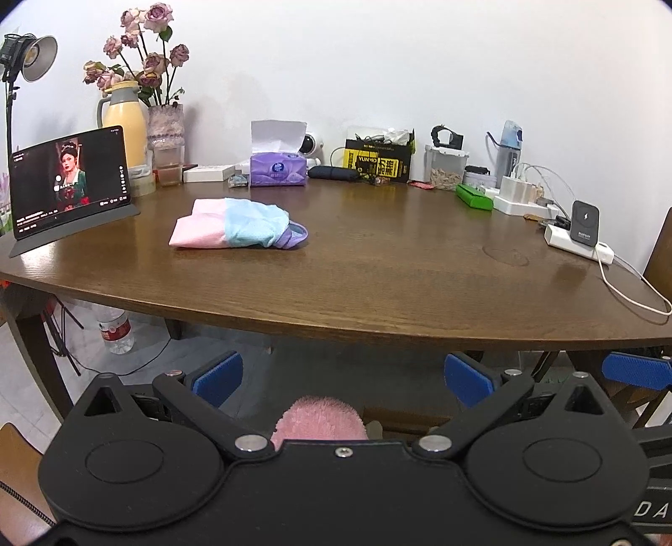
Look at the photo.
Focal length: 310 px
**Question:** what depth is the flower vase at (165,126) at
(1) 0.539 m (2) 0.375 m (3) 0.261 m (4) 0.774 m
**Answer:** 4

**Question:** Please estimate how far the point at (387,395) lies from the tissue pack at (277,168).
(1) 0.838 m (2) 1.540 m
**Answer:** 1

**Question:** Say how far the brown wooden table at (378,277) is from the stand at (77,229).
(1) 0.097 m (2) 0.533 m (3) 0.302 m (4) 0.171 m
**Answer:** 2

**Question:** What's the camera depth reading for the tissue pack at (277,168)?
(1) 1.321 m (2) 0.686 m
**Answer:** 2

